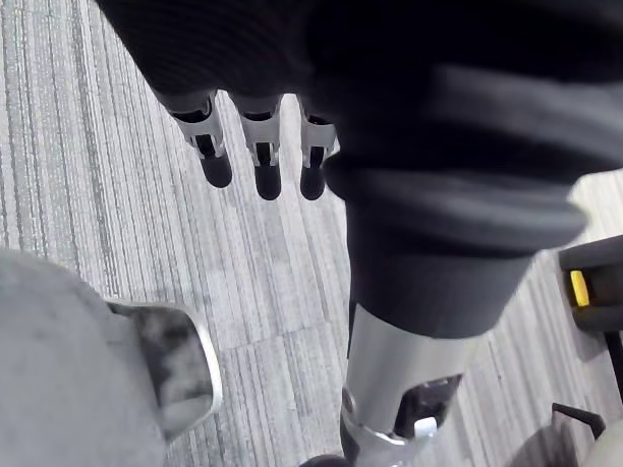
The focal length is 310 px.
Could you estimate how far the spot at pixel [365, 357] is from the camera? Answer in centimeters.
7.5 cm or so.
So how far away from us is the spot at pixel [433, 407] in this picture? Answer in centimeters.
It's 7.6 cm away.
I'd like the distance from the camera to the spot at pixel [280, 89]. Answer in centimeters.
I'd estimate 7.0 cm.
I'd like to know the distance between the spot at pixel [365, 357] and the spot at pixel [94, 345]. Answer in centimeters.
14.1 cm
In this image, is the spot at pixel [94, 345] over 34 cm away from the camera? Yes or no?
No.
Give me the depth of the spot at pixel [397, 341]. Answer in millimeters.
It's about 68 mm away.
